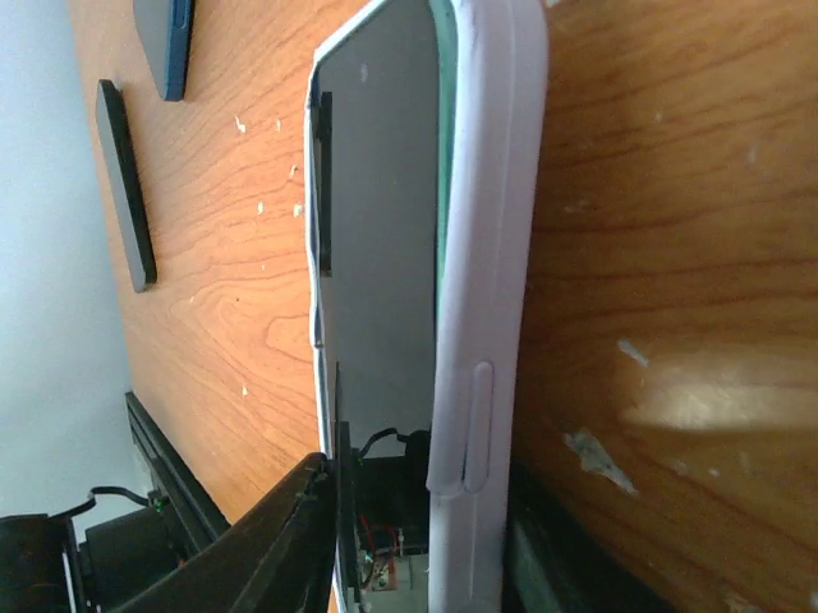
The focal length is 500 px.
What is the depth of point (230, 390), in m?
0.244
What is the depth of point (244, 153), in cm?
17.9
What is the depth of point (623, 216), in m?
0.070
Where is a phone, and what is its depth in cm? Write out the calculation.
Location: (111, 121)
Endpoints: (103, 79), (146, 289)
Span in the image = √((146 - 103)² + (289 - 79)²) = 214 px
Physical span ≈ 14.8 cm
Distance = focal length · physical span / span in the image = 500 · 14.8 / 214 = 34.6 cm
